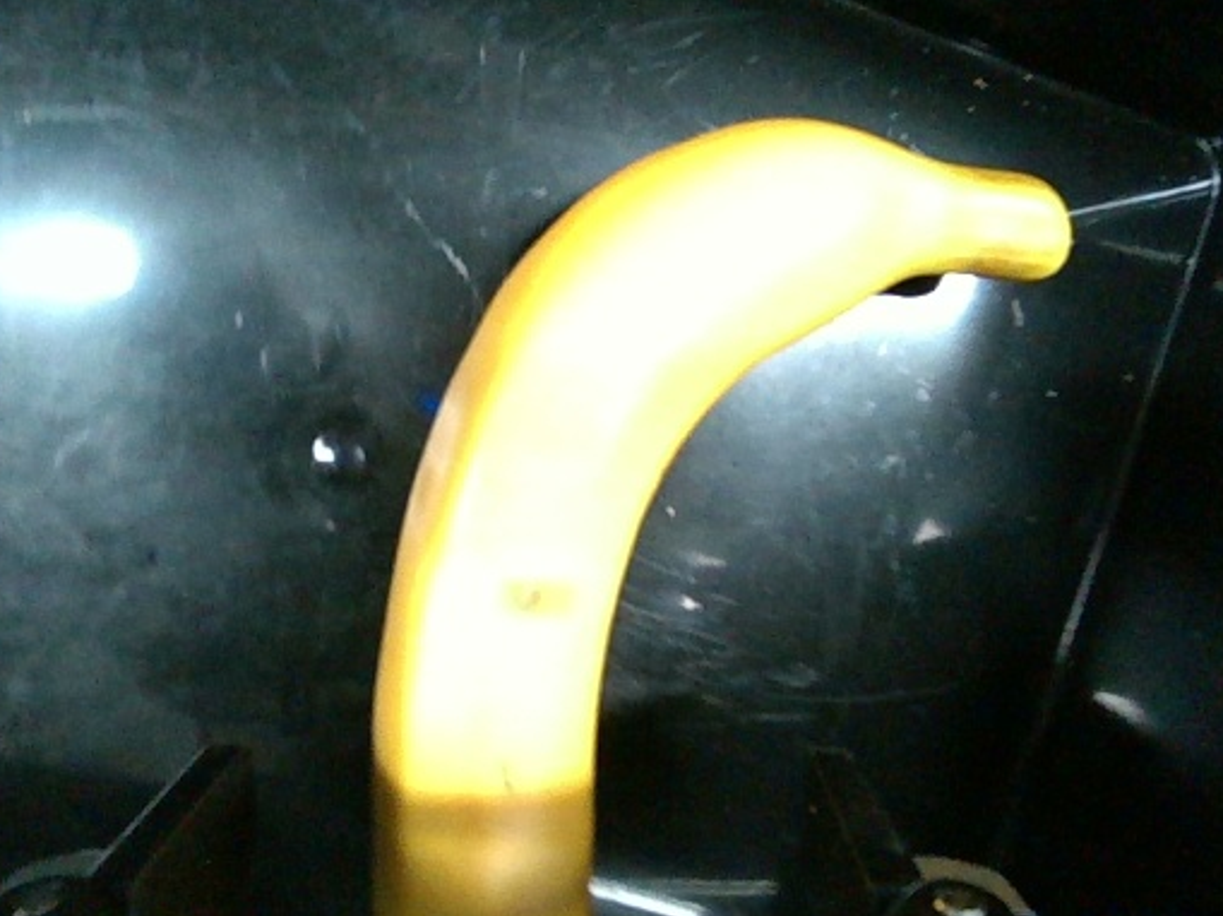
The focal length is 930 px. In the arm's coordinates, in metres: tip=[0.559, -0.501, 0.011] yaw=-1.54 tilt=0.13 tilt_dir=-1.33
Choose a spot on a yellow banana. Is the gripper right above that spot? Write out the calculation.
Yellow banana: pixel (748, 234)
Where the gripper would land: (528, 802)
Gap right in the picture ≈ 0.034 m
Gap up in the picture ≈ 0.096 m
Picture right, in the arm's axes = (cos(yaw), sin(yaw)) = (cos(-1.54), sin(-1.54)) = (0.031, -1.000)
Picture up, in the arm's axes = (-sin(yaw), cos(yaw)) = (1.000, 0.031)
Move = gap right × picture right + gap up × picture up = 0.034 × (0.031, -1.000) + 0.096 × (1.000, 0.031) = (0.097, -0.031) m
Goal = tip + move = (0.559, -0.501) + (0.097, -0.031) = (0.656, -0.532) m
Distance to move = √(0.097² + (-0.031)²) = 0.102 m
Lined up (within 0.02 m)? 0.102 ≥ 0.02, so no
